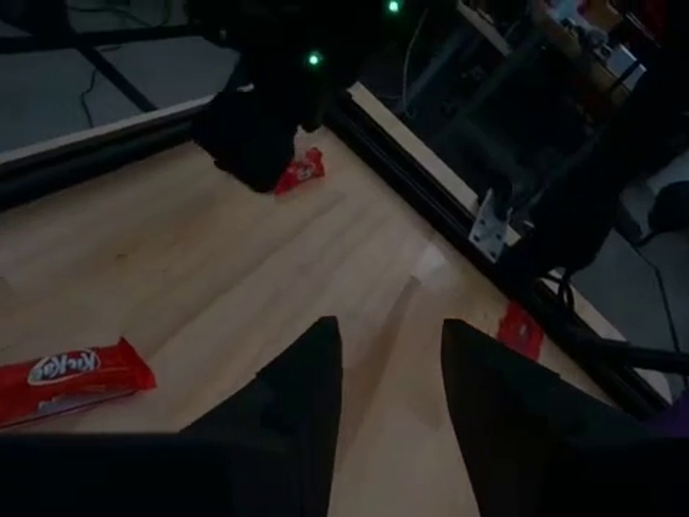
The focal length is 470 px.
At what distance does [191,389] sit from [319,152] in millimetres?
303

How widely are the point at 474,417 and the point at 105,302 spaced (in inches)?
10.89

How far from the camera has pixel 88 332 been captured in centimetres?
28.1

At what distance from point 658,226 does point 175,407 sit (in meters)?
2.54

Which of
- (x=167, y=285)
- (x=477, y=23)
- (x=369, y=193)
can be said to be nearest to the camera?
(x=167, y=285)

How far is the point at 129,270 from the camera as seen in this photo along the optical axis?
12.65 inches

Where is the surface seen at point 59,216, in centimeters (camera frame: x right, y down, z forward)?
(-19.2, -2.8, 31.6)

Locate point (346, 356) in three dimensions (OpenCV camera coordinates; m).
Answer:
(0.002, 0.082, 0.387)

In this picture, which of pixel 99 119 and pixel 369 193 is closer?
pixel 369 193

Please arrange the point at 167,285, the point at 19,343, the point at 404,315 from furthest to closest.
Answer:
1. the point at 404,315
2. the point at 167,285
3. the point at 19,343

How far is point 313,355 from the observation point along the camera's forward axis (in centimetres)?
8.4

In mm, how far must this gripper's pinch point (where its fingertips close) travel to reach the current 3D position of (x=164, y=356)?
233

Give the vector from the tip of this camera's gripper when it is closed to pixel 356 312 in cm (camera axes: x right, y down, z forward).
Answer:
(-0.1, 2.9, 31.8)

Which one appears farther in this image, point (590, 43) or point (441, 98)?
point (441, 98)

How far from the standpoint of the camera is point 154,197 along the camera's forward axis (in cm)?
37.2

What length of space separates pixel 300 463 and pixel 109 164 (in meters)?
0.36

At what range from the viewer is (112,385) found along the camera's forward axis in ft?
0.85

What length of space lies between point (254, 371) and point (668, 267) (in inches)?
198.49

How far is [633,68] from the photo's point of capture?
216.5cm

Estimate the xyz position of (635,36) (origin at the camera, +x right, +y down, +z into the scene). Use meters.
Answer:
(1.467, -1.119, 2.301)

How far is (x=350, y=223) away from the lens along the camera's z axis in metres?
0.50

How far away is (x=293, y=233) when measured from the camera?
1.448 feet

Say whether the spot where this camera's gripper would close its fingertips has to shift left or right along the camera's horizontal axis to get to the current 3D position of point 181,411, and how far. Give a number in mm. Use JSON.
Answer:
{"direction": "left", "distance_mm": 112}

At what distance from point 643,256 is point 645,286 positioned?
606 mm

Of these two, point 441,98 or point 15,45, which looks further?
point 441,98

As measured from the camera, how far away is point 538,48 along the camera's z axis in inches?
89.44

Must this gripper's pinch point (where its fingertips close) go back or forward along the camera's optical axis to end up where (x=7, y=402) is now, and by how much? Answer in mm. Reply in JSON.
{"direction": "forward", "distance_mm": 120}
